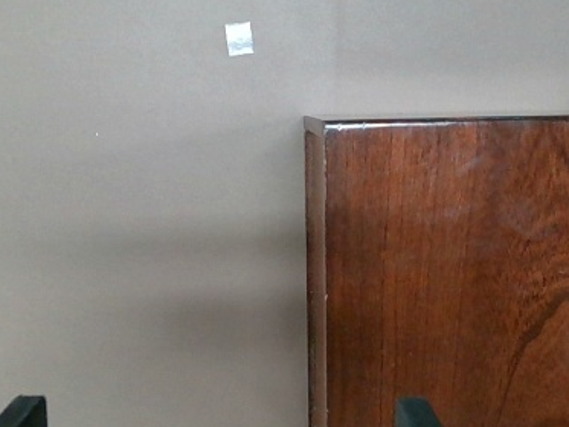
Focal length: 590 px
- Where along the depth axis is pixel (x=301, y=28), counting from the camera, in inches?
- 22in
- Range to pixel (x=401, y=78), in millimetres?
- 572mm
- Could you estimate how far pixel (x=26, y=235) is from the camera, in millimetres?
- 581mm
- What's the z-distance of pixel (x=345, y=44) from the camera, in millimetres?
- 563mm
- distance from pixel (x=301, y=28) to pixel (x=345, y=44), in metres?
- 0.05m
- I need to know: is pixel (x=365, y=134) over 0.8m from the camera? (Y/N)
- N
